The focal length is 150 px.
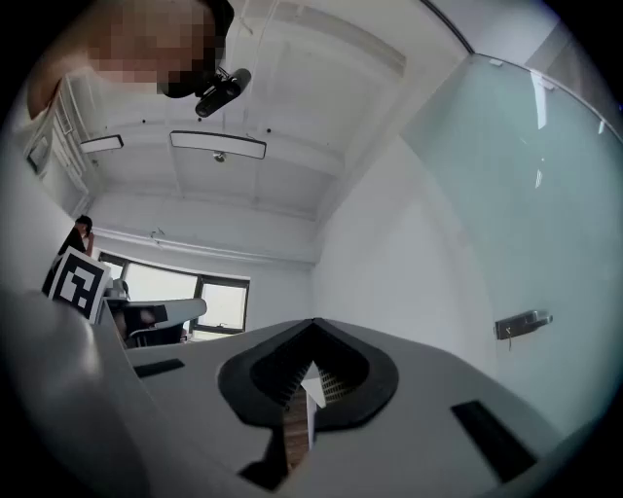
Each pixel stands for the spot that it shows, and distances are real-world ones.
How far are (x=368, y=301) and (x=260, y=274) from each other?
1782mm

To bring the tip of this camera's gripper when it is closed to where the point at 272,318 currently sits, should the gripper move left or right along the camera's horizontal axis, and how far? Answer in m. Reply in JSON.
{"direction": "left", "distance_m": 0.628}

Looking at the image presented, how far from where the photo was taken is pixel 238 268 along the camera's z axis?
228.1 centimetres

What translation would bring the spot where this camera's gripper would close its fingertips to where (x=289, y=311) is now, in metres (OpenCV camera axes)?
(-0.368, 0.964, 2.124)

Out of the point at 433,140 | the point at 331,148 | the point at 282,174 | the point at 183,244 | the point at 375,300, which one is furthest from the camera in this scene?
the point at 282,174

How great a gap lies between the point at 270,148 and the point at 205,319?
9.479 feet

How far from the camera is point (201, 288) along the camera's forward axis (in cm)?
217.0

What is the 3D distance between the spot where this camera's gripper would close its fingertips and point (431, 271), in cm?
91.5

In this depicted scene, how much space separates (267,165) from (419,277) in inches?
97.89

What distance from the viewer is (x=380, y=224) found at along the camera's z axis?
1167 millimetres

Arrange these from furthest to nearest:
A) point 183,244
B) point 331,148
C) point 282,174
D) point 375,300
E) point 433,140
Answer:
point 282,174 → point 331,148 → point 183,244 → point 375,300 → point 433,140

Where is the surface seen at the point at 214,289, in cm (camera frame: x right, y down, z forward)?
(-172.9, 72.3, 225.8)

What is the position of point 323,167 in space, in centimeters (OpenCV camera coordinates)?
(16.4, -124.1, 209.5)

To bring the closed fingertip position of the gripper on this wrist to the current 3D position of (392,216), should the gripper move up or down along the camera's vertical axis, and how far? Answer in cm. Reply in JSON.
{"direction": "up", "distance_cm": 29.9}

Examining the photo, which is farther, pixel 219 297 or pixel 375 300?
pixel 219 297

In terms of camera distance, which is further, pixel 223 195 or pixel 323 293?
pixel 223 195

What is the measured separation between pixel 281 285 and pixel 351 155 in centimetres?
232.0

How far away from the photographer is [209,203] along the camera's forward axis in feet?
8.00

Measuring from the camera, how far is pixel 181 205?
2216 mm

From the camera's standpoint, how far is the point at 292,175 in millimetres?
2354

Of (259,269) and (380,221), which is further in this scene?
(259,269)

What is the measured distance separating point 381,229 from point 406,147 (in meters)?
0.69

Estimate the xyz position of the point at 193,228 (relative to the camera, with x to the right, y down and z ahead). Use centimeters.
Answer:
(-210.1, -35.5, 215.3)

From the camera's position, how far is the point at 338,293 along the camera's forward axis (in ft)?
5.44

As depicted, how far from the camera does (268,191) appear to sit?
102.73 inches

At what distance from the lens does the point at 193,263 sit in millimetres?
2083

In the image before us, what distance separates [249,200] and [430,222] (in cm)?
290.8
